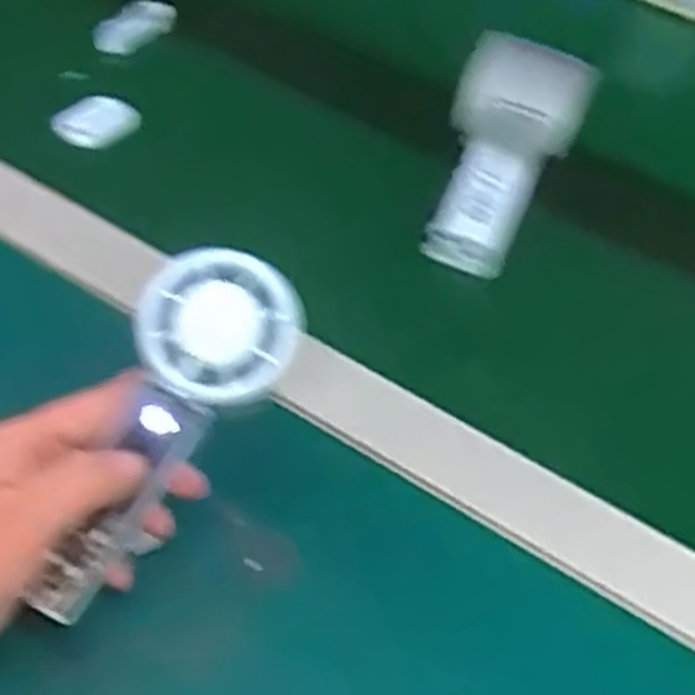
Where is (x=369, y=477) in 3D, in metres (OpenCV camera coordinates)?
(0.009, 0.058, 0.480)

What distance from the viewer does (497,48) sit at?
60.7 centimetres

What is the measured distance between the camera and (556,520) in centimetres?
49.9

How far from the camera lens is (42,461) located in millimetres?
379

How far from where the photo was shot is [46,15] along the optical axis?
1.051 metres

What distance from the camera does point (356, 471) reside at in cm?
47.7

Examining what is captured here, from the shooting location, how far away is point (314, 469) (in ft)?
1.538

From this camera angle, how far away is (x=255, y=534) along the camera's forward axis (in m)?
0.455

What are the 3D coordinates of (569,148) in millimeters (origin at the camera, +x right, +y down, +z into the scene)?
(125, -112, 640)

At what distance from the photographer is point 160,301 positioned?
15.65 inches

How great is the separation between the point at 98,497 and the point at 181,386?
5.1 cm

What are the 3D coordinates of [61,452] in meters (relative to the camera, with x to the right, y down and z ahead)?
(-0.105, 0.039, 0.383)

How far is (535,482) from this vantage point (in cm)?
50.6

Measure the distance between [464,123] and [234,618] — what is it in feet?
1.068

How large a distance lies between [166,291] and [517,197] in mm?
262
